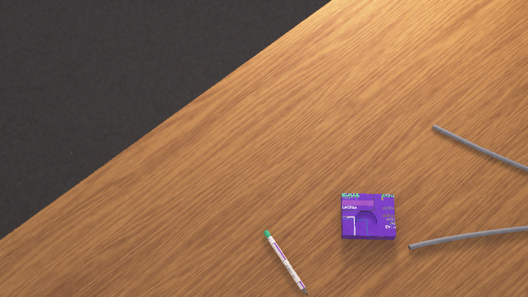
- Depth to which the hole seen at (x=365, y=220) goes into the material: 4 millimetres
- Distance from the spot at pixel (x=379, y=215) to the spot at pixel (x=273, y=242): 150 millimetres
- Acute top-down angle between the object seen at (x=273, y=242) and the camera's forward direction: 31 deg
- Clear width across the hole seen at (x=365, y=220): 30 millimetres
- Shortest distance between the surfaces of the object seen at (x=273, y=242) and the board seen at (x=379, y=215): 80 millimetres
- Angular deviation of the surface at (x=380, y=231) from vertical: 88 deg
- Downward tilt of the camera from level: 66 deg
